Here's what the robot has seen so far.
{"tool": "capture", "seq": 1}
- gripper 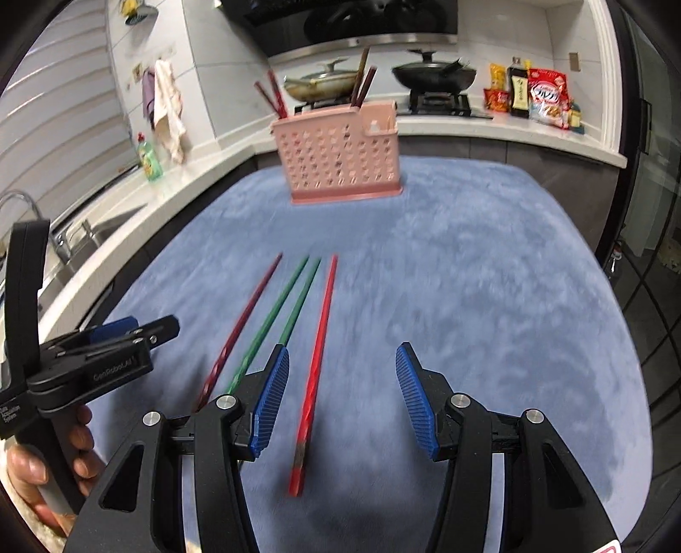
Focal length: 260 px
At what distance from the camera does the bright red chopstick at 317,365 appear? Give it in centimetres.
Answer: The depth of the bright red chopstick at 317,365 is 19.8 cm.
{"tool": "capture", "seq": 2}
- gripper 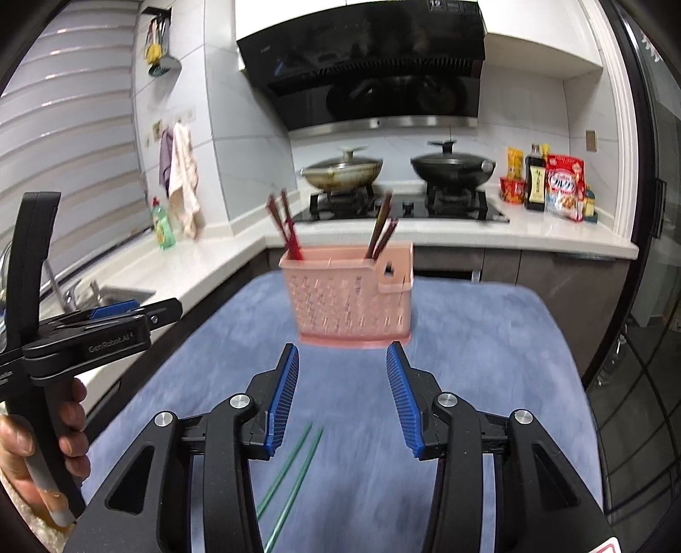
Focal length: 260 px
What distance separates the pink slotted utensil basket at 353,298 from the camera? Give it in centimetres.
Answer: The photo places the pink slotted utensil basket at 353,298 at a depth of 36.5 cm.
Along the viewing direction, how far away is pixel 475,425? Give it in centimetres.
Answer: Pixel 475,425 has a depth from the camera of 6.4 cm.
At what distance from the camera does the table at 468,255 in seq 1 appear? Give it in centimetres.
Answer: The z-distance from the camera to the table at 468,255 in seq 1 is 26.6 cm.
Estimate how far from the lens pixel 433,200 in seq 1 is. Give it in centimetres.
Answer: From the look of it, pixel 433,200 in seq 1 is 36.3 cm from the camera.
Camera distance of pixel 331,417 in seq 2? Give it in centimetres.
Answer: The z-distance from the camera to pixel 331,417 in seq 2 is 29.8 cm.
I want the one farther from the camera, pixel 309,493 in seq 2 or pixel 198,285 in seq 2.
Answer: Between pixel 309,493 in seq 2 and pixel 198,285 in seq 2, the object deeper in the scene is pixel 198,285 in seq 2.
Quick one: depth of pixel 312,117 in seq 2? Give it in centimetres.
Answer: The distance from the camera to pixel 312,117 in seq 2 is 102.1 cm.
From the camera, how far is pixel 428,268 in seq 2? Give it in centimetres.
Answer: Relative to the camera, pixel 428,268 in seq 2 sits at a depth of 73.5 cm.
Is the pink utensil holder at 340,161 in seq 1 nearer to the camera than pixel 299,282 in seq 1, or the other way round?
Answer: Weighing pixel 299,282 in seq 1 against the pink utensil holder at 340,161 in seq 1 for camera distance, the nearer is pixel 299,282 in seq 1.
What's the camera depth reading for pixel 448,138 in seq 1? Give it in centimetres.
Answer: The depth at pixel 448,138 in seq 1 is 61.8 cm.
